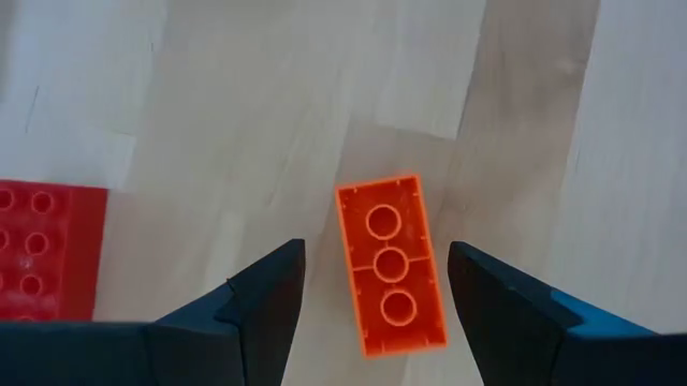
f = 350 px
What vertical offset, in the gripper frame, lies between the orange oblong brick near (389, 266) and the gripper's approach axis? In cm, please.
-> Down by 1.2 cm.
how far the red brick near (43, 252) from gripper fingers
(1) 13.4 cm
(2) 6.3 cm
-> (1) 13.4 cm
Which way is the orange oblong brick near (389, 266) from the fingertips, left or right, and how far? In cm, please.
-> Right by 0.5 cm.
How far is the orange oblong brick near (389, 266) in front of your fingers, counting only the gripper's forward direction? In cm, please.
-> 1.4 cm.
